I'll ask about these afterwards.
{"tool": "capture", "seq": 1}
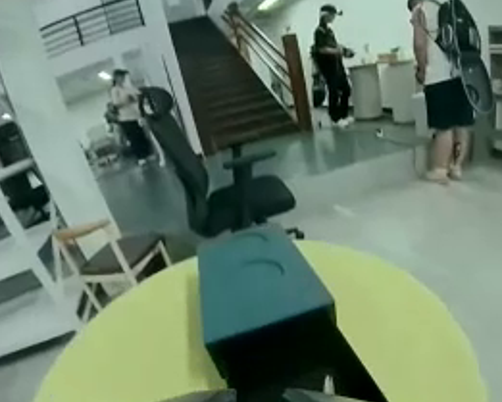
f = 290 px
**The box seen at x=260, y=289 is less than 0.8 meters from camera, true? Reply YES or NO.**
YES

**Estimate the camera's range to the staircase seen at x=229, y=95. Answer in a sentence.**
The camera depth at the staircase seen at x=229, y=95 is 4.05 meters.

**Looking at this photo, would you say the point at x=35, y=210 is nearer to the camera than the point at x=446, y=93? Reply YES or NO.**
NO

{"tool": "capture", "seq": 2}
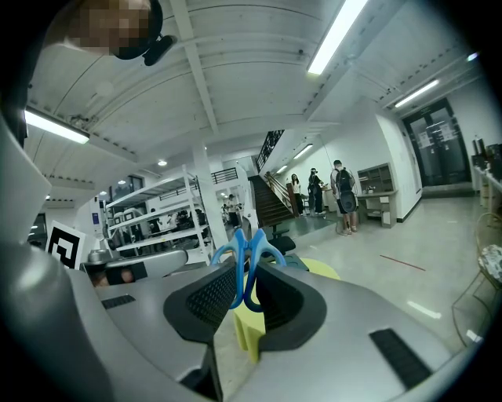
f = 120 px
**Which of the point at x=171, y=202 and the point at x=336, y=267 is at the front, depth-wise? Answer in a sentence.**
When the point at x=171, y=202 and the point at x=336, y=267 are compared by distance to the camera, the closer is the point at x=336, y=267.

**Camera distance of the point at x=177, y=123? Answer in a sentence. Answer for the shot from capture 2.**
From where the picture was taken, the point at x=177, y=123 is about 1.53 meters away.

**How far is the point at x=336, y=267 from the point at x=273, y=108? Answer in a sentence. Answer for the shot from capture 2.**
From the point at x=336, y=267 to the point at x=273, y=108 it is 2.81 meters.

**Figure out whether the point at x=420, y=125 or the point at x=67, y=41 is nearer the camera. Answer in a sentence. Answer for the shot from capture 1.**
For the point at x=67, y=41 versus the point at x=420, y=125, closer to the camera is the point at x=420, y=125.

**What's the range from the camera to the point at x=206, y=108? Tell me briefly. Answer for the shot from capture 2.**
The point at x=206, y=108 is at a depth of 1.31 meters.

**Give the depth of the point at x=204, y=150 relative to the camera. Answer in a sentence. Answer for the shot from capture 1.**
Relative to the camera, the point at x=204, y=150 sits at a depth of 3.41 meters.

